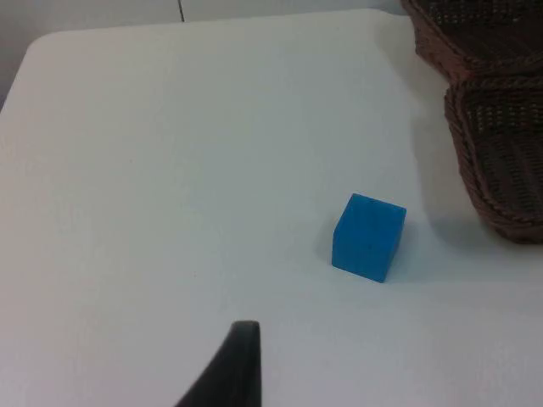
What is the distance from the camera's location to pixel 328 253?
1.573 ft

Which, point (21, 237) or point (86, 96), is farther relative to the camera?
point (86, 96)

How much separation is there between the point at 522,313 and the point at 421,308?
3.19 inches

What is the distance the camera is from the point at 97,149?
584 millimetres

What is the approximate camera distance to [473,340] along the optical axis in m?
0.420

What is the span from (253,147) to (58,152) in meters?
0.217

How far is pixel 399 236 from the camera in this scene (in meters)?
0.448

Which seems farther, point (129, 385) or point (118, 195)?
point (118, 195)

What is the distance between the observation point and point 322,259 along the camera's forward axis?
47.6cm

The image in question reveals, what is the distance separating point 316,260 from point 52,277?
9.46 inches

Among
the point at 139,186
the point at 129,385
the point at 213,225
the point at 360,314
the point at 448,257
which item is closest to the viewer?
the point at 129,385

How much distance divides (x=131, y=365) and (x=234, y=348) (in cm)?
34.8

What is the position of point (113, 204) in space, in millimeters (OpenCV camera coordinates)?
(-164, -8, 530)

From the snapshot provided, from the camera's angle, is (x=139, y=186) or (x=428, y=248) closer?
(x=428, y=248)

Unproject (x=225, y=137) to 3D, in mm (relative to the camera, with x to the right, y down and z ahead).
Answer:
(-56, -85, 587)

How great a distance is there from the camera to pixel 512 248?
0.475 metres

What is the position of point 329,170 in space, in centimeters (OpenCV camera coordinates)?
(5.8, -4.5, 54.7)

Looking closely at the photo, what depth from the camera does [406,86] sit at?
0.630 metres

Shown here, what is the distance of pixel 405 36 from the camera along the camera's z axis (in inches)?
27.47

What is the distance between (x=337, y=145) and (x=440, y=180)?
0.115 meters

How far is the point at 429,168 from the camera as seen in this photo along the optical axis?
1.783 ft

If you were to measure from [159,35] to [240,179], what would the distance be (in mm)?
307

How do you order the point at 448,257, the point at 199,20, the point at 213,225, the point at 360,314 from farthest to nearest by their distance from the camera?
the point at 199,20 > the point at 213,225 > the point at 448,257 > the point at 360,314
